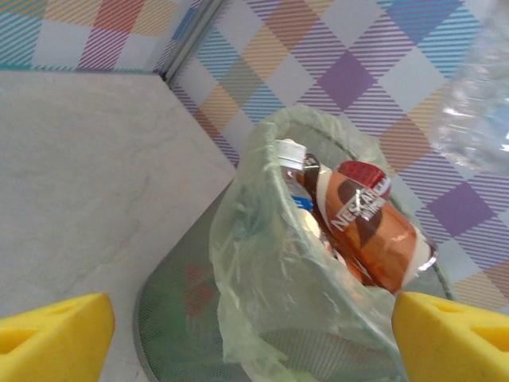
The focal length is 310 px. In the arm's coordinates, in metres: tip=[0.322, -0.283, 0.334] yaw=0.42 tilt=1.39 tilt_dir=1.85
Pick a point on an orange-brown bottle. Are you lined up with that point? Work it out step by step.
Orange-brown bottle: pixel (366, 231)
Going straight down, the gripper lands: below the image
Error right in the image ≈ 0.129 m
Error up in the image ≈ 0.121 m
Image right, in the arm's axes = (cos(yaw), sin(yaw)) = (cos(0.42), sin(0.42)) = (0.913, 0.408)
Image up, in the arm's axes = (-sin(yaw), cos(yaw)) = (-0.408, 0.913)
Move = error right * image right + error up * image up = 0.129 * (0.913, 0.408) + 0.121 * (-0.408, 0.913) = (0.068, 0.163) m
Target = tip + move = (0.322, -0.283) + (0.068, 0.163) = (0.390, -0.120) m
Length of the move = sqrt(0.068^2 + 0.163^2) = 0.177 m
Lined up (within 0.02 m)? 0.177 >= 0.02, so no
